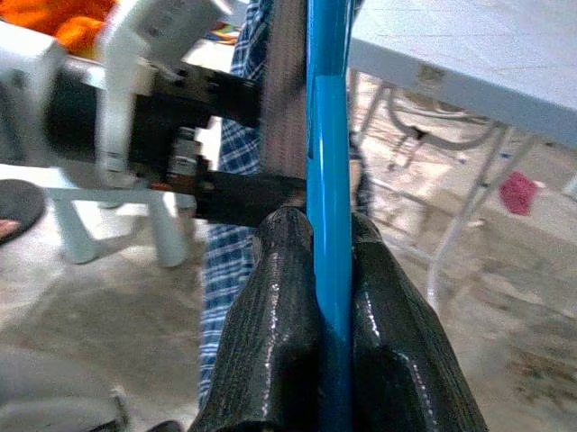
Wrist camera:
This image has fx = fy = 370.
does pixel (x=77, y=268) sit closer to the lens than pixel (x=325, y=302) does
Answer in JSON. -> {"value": false}
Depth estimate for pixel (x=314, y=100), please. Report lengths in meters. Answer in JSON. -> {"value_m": 0.078}
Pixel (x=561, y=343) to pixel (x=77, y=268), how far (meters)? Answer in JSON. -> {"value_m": 1.349}
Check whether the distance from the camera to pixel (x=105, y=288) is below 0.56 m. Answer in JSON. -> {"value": false}
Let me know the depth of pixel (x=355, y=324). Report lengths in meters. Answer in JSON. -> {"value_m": 0.062}
